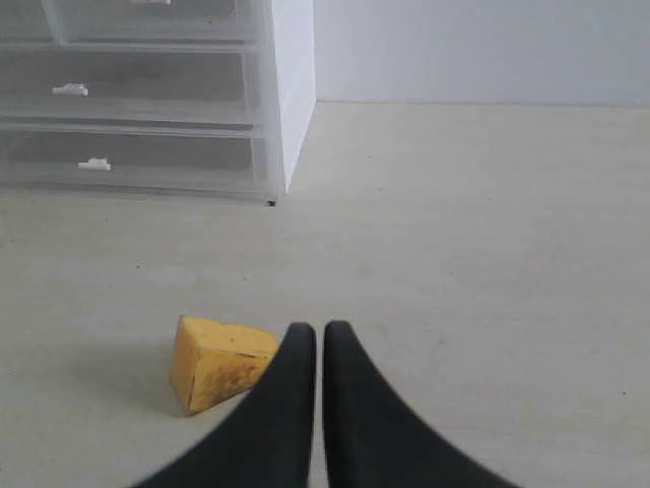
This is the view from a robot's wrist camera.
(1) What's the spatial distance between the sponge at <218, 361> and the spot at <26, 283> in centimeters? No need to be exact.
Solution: 21 cm
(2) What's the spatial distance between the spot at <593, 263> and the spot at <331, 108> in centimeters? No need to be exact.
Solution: 38 cm
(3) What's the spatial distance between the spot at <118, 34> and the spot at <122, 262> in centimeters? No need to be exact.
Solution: 18 cm
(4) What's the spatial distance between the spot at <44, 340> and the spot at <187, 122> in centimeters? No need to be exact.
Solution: 21 cm
